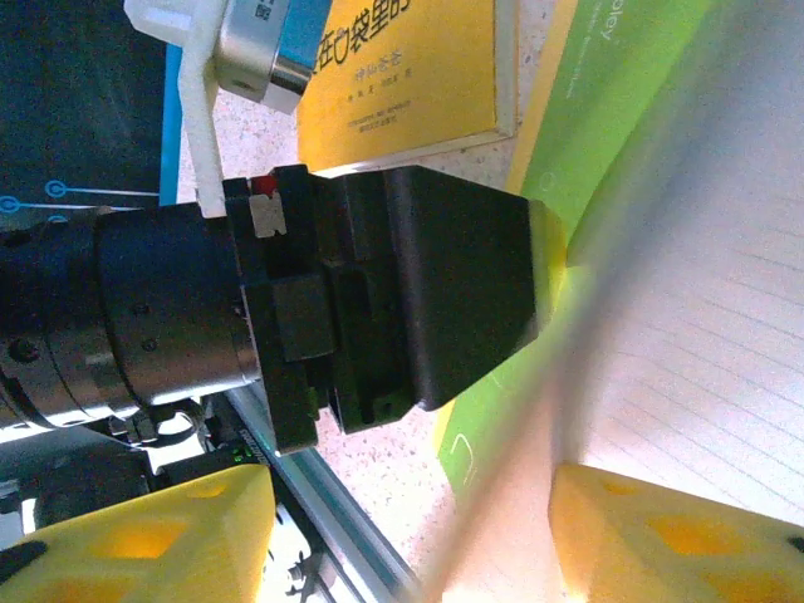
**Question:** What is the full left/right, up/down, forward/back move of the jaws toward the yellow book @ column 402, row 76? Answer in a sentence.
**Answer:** Relative to the gripper's fingertips, the yellow book @ column 402, row 76 is positioned 3 millimeters left, 68 millimeters up and 163 millimeters forward.

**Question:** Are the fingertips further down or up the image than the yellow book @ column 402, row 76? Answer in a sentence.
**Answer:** In the image, the fingertips appear further down.

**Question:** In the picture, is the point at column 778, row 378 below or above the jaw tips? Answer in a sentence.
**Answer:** In the picture, the point at column 778, row 378 is above the jaw tips.

